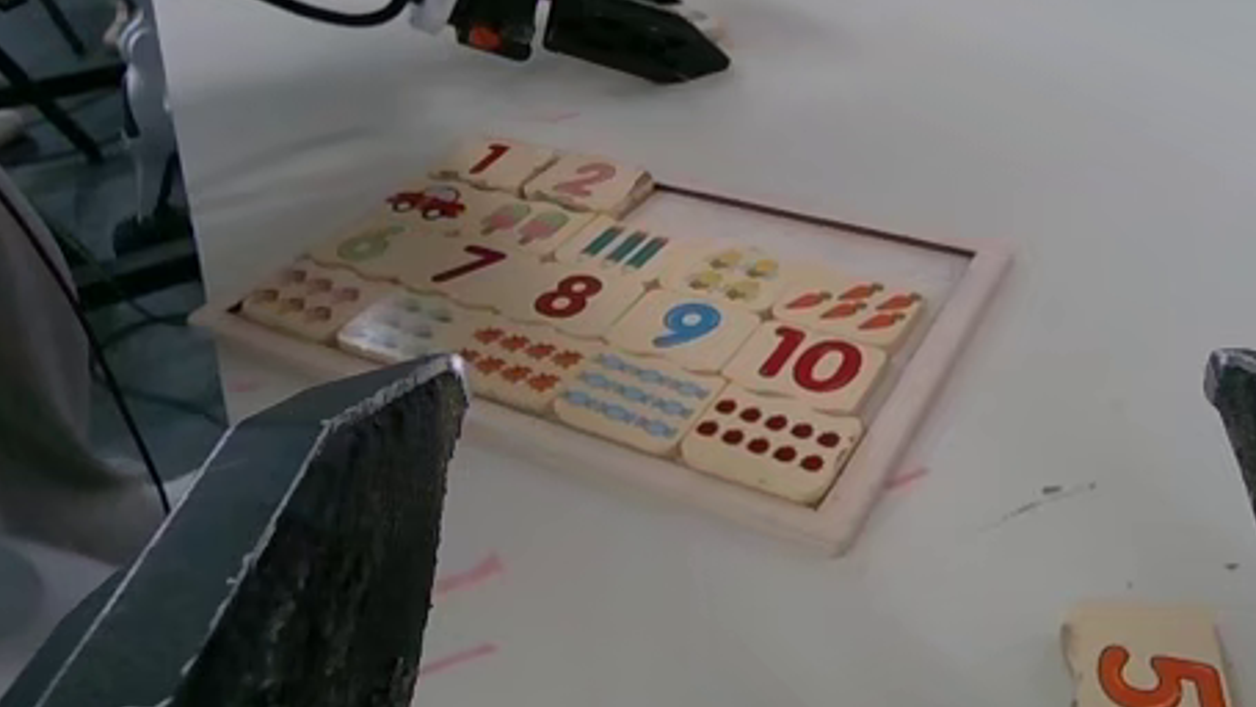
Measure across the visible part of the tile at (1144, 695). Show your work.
True size ~ 2.7 cm
Edge pixels: (1074, 705), (1227, 685)
Size in the image = sqrt((1227 - 1074)**2 + (705 - 685)**2) = 154 px
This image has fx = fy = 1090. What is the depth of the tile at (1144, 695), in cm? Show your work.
Depth = focal length * true size / size in the image = 1090 * 2.7 / 154 = 19.1 cm
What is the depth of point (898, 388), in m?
0.262
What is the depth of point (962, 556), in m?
0.221
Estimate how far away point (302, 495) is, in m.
0.068
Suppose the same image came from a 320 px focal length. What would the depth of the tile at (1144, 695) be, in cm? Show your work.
Depth = focal length * true size / size in the image = 320 * 2.7 / 154 = 5.6 cm
